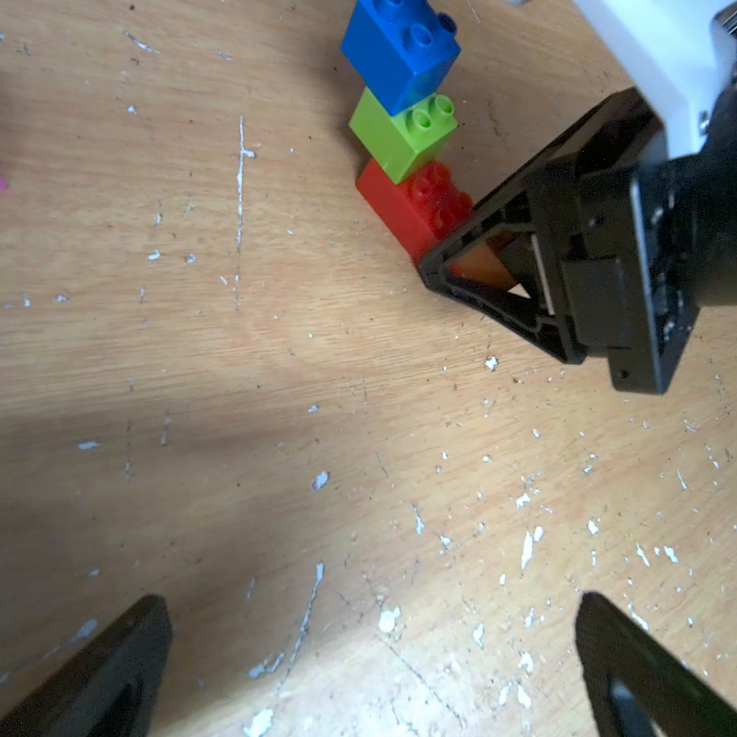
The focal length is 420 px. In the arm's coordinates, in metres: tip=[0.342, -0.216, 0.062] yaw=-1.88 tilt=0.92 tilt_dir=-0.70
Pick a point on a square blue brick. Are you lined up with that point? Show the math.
Square blue brick: pixel (400, 45)
Where the gripper would land if lowered vertically: (290, 590)
Gap right in the picture ≈ 0.007 m
Gap up in the picture ≈ 0.165 m
Picture right, in the arm's axes = (cos(yaw), sin(yaw)) = (cos(-1.88), sin(-1.88)) = (-0.304, -0.953)
Picture up, in the arm's axes = (-sin(yaw), cos(yaw)) = (0.953, -0.304)
Move = gap right × picture right + gap up × picture up = 0.007 × (-0.304, -0.953) + 0.165 × (0.953, -0.304) = (0.155, -0.057) m
Goal = tip + move = (0.342, -0.216) + (0.155, -0.057) = (0.497, -0.273) m
Distance to move = √(0.155² + (-0.057)²) = 0.165 m
Lined up (within 0.02 m)? 0.165 ≥ 0.02, so no
